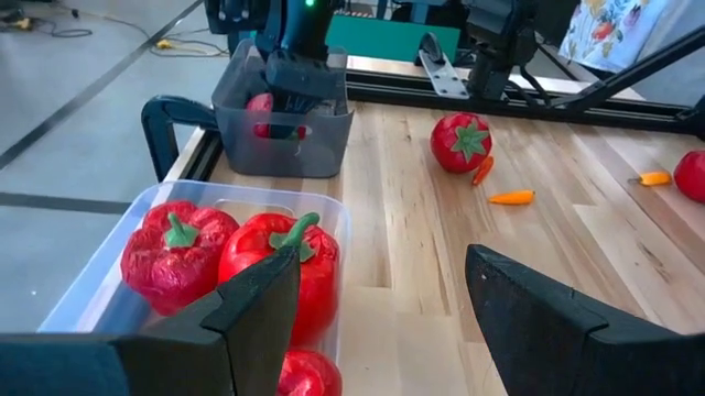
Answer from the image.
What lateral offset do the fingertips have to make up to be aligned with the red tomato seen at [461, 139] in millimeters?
The side-to-side move that centers the gripper on the red tomato seen at [461, 139] is 104 mm right.
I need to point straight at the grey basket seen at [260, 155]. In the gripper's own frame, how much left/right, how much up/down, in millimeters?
In gripper coordinates, pointing the fingers straight at the grey basket seen at [260, 155] calls for a shift of 106 mm left and 25 mm down.
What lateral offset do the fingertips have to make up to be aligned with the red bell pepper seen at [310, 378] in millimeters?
The side-to-side move that centers the gripper on the red bell pepper seen at [310, 378] is 30 mm left.
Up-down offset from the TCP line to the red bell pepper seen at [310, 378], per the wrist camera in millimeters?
In the end effector frame, the vertical misalignment between the approach axis and the red bell pepper seen at [310, 378] is 71 mm down.
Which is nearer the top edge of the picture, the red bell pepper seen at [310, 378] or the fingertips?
The fingertips are nearer the top of the picture than the red bell pepper seen at [310, 378].
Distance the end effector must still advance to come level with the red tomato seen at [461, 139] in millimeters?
The gripper's remaining advance to be level with the red tomato seen at [461, 139] is 292 mm.
